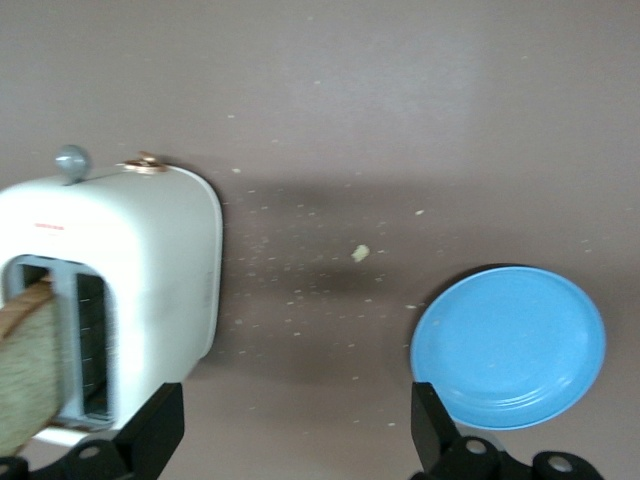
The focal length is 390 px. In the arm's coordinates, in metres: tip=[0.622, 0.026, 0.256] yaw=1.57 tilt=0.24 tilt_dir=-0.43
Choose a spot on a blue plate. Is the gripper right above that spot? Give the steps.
Blue plate: pixel (507, 345)
Going straight down, the gripper lands at: (337, 228)
Offset right in the image ~ 0.188 m
Offset up in the image ~ -0.133 m
Image right, in the arm's axes = (cos(yaw), sin(yaw)) = (cos(1.57), sin(1.57)) = (0.001, 1.000)
Image up, in the arm's axes = (-sin(yaw), cos(yaw)) = (-1.000, 0.001)
Move = offset right * image right + offset up * image up = 0.188 * (0.001, 1.000) + (-0.133) * (-1.000, 0.001) = (0.133, 0.188) m
Goal = tip + move = (0.622, 0.026) + (0.133, 0.188) = (0.755, 0.214) m
Length of the move = sqrt(0.133**2 + 0.188**2) = 0.230 m
Lined up (within 0.02 m)? 0.230 >= 0.02, so no
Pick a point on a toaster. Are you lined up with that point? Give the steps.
Toaster: pixel (125, 235)
Going straight down, the gripper lands at: (337, 228)
Offset right in the image ~ -0.136 m
Offset up in the image ~ 0.038 m
Image right, in the arm's axes = (cos(yaw), sin(yaw)) = (cos(1.57), sin(1.57)) = (0.001, 1.000)
Image up, in the arm's axes = (-sin(yaw), cos(yaw)) = (-1.000, 0.001)
Move = offset right * image right + offset up * image up = -0.136 * (0.001, 1.000) + 0.038 * (-1.000, 0.001) = (-0.038, -0.136) m
Goal = tip + move = (0.622, 0.026) + (-0.038, -0.136) = (0.584, -0.110) m
Length of the move = sqrt((-0.038)**2 + (-0.136)**2) = 0.141 m
Lined up (within 0.02 m)? 0.141 >= 0.02, so no
